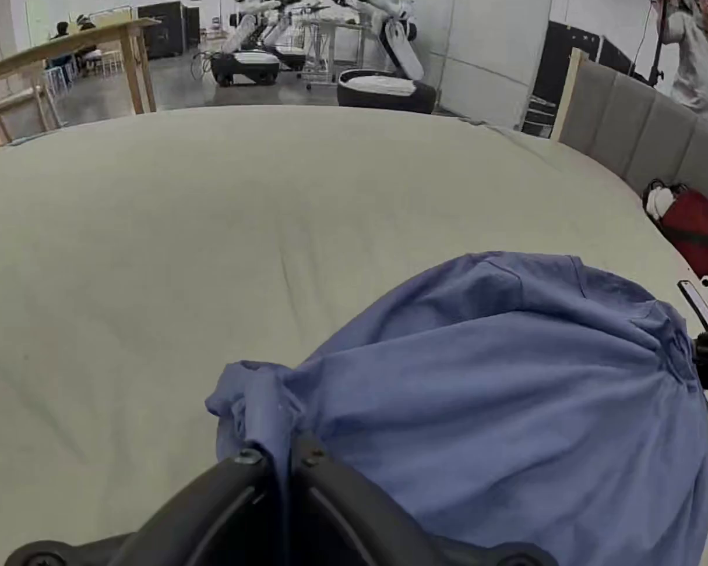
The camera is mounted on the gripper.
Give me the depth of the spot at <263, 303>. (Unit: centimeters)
24.6 centimeters.

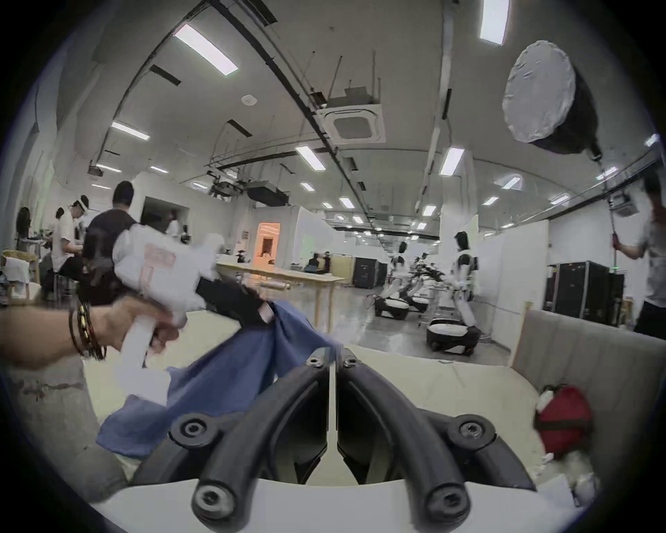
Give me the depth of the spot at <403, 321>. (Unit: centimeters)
358.1 centimeters.

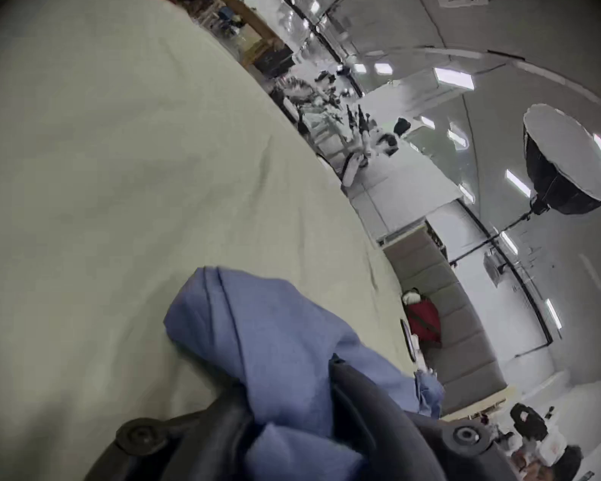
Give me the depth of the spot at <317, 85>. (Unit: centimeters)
296.8 centimeters.

